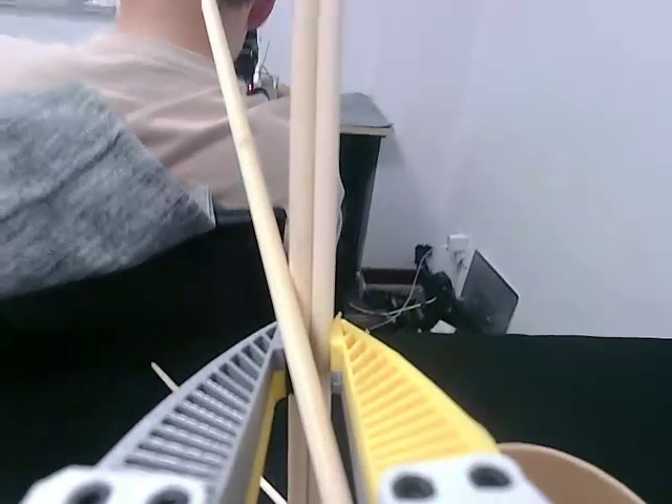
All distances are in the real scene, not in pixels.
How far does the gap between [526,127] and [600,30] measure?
236 mm

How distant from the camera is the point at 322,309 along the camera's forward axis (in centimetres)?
13.0

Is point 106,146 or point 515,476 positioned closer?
point 515,476

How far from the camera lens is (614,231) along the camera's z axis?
2.844 feet

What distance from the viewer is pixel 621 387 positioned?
503 mm

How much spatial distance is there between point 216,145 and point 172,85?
0.075 meters

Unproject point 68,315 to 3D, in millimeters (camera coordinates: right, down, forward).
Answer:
(-239, 57, 427)

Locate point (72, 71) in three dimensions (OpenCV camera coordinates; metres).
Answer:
(-0.245, -0.168, 0.445)

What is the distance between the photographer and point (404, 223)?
1470 mm

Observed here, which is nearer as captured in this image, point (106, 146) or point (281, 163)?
point (106, 146)

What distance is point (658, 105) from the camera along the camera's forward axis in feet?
2.540

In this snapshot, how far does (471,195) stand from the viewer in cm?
126.6

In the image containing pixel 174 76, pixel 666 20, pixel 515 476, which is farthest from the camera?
pixel 666 20

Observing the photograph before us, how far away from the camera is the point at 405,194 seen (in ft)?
4.695

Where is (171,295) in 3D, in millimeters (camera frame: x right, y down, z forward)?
(-159, 43, 463)

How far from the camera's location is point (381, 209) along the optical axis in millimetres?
1458

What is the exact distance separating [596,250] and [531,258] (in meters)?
0.174

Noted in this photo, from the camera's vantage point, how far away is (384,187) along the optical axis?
4.688 feet

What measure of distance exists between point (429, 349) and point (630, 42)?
682mm

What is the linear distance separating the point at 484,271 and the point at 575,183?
14.50 inches

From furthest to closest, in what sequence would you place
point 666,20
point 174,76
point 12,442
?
point 666,20 > point 174,76 > point 12,442

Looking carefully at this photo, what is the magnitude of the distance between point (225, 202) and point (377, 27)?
0.990 meters
